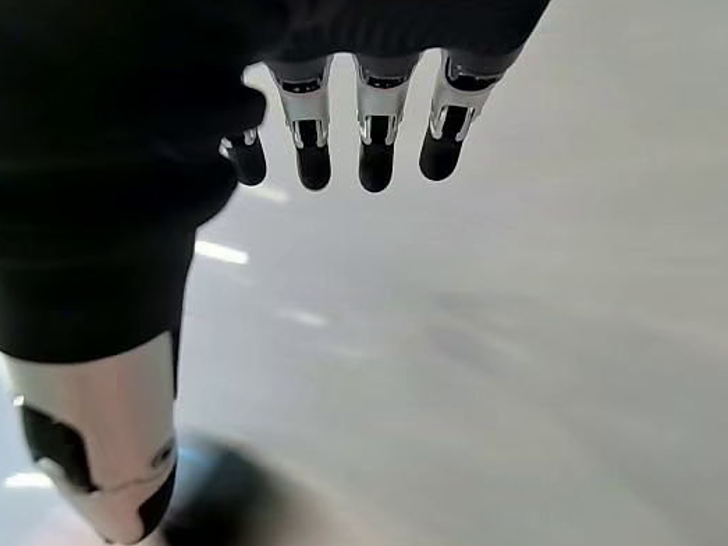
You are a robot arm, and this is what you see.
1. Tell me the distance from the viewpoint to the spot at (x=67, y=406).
Around 7.4 cm.
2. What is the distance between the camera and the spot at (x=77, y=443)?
Estimated at 8.1 cm.
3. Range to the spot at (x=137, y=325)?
About 6.9 cm.
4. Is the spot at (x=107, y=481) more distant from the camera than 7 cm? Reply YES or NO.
YES.
